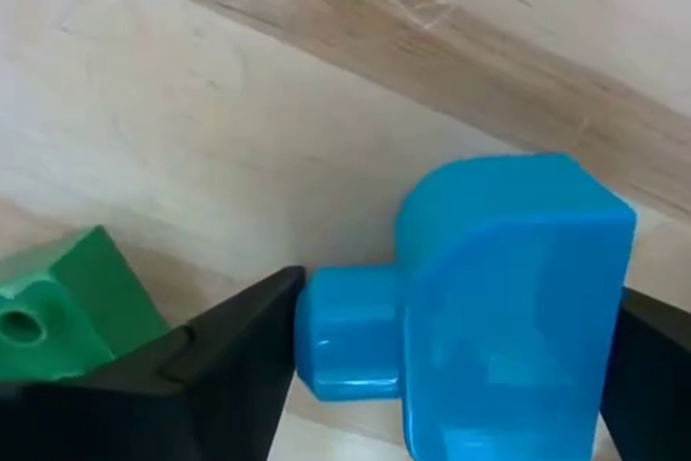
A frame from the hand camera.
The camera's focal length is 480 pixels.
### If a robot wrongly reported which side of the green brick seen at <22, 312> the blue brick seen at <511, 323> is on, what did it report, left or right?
Left

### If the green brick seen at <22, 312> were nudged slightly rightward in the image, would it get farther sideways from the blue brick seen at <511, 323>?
No

